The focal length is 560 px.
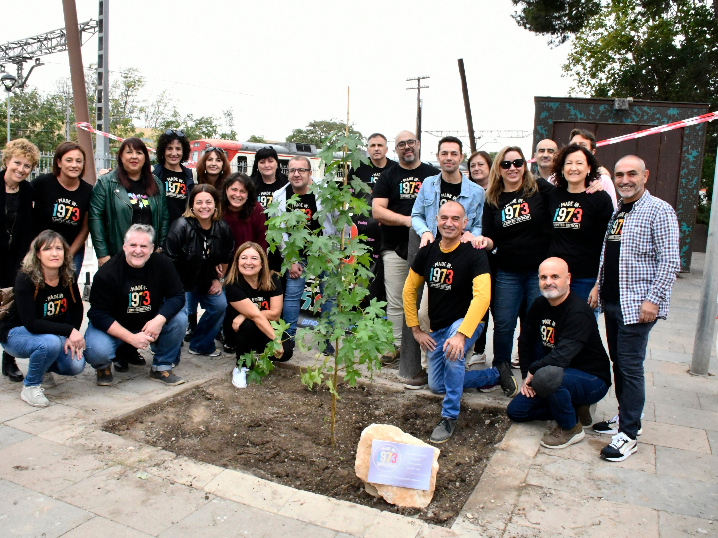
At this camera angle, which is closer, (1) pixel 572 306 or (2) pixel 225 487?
(2) pixel 225 487

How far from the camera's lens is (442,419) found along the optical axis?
378 centimetres

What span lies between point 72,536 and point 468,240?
292 cm

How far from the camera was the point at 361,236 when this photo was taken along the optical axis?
3.38 meters

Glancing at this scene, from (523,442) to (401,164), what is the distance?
2712mm

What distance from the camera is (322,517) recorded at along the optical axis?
2714 millimetres

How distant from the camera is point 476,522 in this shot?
272 cm

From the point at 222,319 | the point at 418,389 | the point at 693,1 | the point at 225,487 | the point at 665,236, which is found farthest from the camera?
the point at 693,1

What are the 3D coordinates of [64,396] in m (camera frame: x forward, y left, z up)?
(4.25, 2.23, -0.97)

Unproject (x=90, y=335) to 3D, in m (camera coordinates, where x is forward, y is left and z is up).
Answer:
(4.47, 2.13, -0.53)

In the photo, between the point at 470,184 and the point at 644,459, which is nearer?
the point at 644,459

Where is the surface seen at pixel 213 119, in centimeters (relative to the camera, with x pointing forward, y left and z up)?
(3648, 945, 966)

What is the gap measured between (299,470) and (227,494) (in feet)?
1.62

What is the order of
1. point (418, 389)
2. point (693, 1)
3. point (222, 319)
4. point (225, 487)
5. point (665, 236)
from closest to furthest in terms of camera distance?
point (225, 487), point (665, 236), point (418, 389), point (222, 319), point (693, 1)

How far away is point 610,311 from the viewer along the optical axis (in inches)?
149

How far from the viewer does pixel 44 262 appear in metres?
4.15

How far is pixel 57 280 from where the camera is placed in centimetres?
430

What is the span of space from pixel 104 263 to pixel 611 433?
13.3 feet

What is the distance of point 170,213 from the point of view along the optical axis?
5.49m

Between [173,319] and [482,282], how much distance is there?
2544mm

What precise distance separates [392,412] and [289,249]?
1.55m

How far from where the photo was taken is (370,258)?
373 centimetres

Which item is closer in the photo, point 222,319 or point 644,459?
point 644,459
